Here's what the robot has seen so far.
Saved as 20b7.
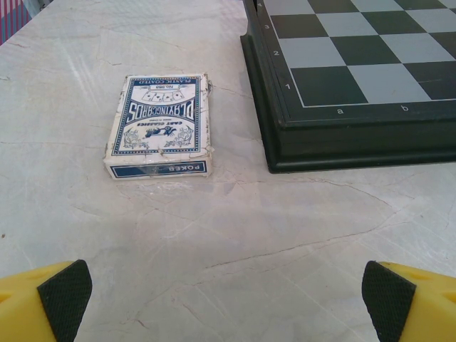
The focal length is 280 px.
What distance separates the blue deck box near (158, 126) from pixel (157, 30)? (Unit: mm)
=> 176
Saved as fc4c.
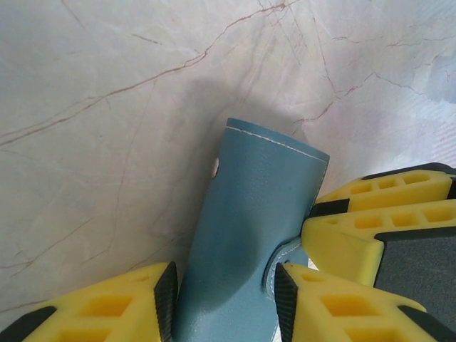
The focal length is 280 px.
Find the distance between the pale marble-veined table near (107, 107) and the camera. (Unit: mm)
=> 69
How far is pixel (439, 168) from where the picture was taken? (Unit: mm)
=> 132
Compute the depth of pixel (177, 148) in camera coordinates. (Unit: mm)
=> 86
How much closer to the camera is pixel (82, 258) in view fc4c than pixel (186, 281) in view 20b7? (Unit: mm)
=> 67
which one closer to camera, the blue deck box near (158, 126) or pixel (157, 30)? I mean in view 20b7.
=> blue deck box near (158, 126)
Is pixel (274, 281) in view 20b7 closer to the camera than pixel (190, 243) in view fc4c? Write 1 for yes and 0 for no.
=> 0
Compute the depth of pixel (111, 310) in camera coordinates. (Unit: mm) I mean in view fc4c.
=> 71
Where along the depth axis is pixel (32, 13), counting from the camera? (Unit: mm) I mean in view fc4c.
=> 55
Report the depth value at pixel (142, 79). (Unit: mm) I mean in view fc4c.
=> 73
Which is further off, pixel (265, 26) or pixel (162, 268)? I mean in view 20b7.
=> pixel (265, 26)
